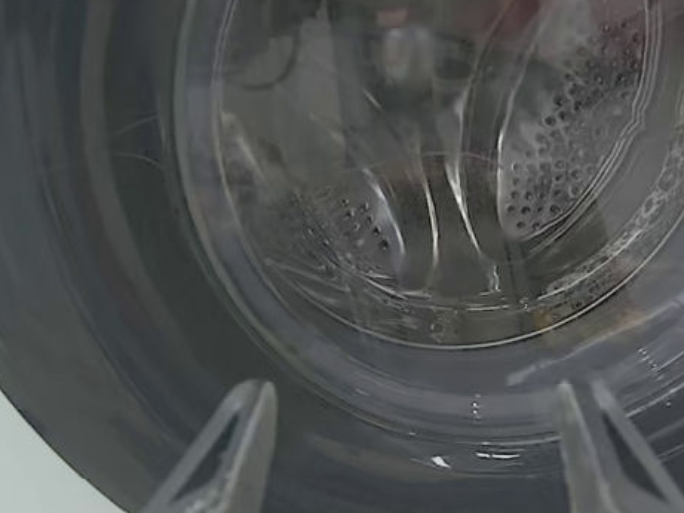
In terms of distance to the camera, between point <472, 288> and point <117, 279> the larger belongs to point <472, 288>.
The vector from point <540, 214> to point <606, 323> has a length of 7.6 cm.
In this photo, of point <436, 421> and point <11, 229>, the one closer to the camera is point <11, 229>.
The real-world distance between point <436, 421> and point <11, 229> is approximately 22.5 cm.
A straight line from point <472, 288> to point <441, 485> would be 11.2 cm long.
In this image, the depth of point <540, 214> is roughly 39.6 cm.
